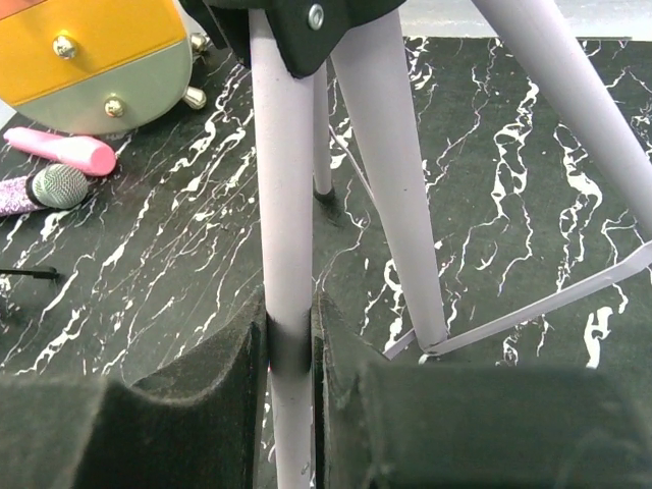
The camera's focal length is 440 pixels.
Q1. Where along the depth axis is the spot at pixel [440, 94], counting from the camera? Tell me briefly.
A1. Along the camera's viewing axis, the spot at pixel [440, 94] is 44.5 cm out.

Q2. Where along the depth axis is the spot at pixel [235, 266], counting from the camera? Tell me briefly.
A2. Along the camera's viewing axis, the spot at pixel [235, 266] is 40.1 cm out.

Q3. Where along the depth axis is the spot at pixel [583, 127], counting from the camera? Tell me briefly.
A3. Along the camera's viewing axis, the spot at pixel [583, 127] is 12.9 cm out.

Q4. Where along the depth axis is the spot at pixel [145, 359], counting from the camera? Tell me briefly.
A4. Along the camera's viewing axis, the spot at pixel [145, 359] is 37.6 cm out.

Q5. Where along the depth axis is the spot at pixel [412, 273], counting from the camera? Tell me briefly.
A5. Along the camera's viewing axis, the spot at pixel [412, 273] is 19.4 cm out.

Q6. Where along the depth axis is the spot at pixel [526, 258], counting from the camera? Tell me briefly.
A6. Along the camera's viewing axis, the spot at pixel [526, 258] is 33.2 cm out.

